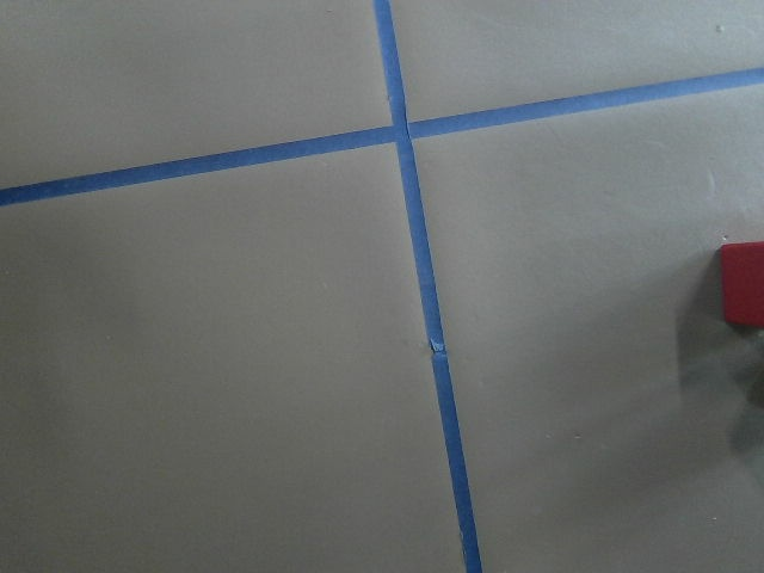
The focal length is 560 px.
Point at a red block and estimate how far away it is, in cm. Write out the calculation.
Location: (744, 257)
Opposite edges: (742, 244), (742, 324)
Apparent span = 324 - 244 = 80 px
True span ~ 4.8 cm
Distance = focal length * true span / apparent span = 560 * 4.8 / 80 = 33.6 cm
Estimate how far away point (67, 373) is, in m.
0.33
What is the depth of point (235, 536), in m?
0.34
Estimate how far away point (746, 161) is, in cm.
34.5
